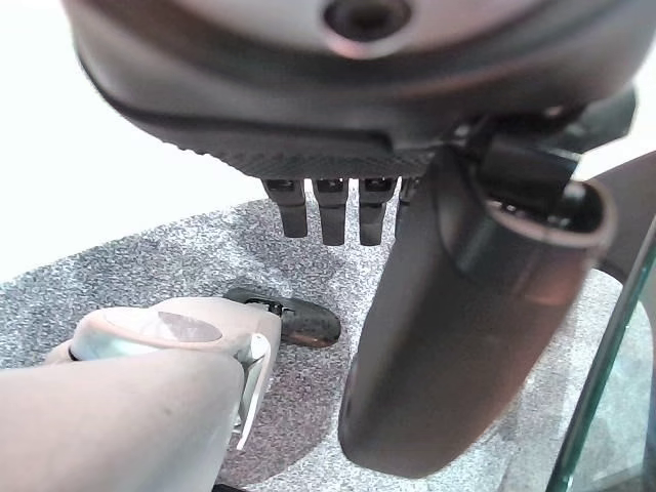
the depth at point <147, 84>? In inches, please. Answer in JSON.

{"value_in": 2.0}

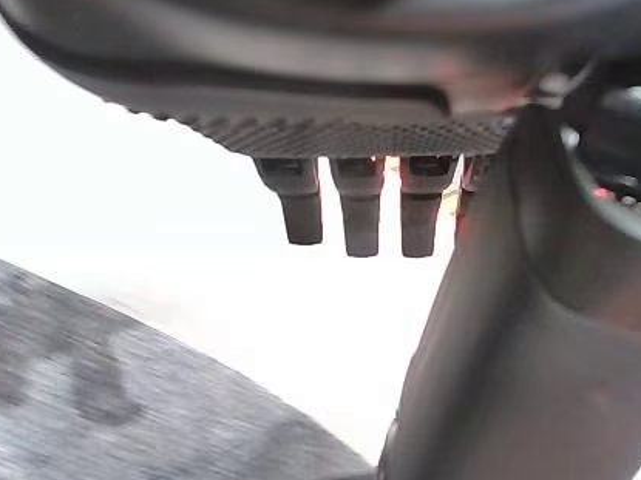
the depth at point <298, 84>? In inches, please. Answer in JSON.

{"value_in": 2.3}

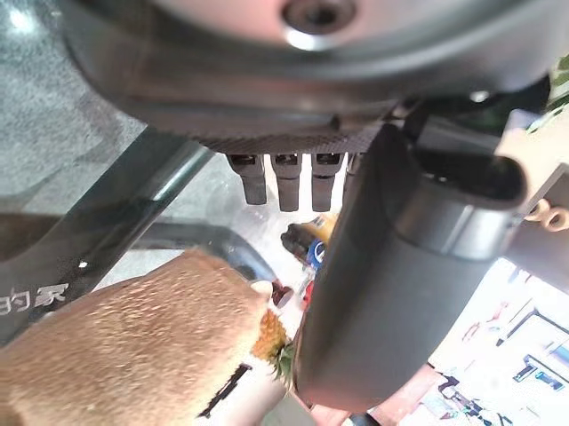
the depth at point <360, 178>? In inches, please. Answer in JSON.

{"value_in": 2.4}

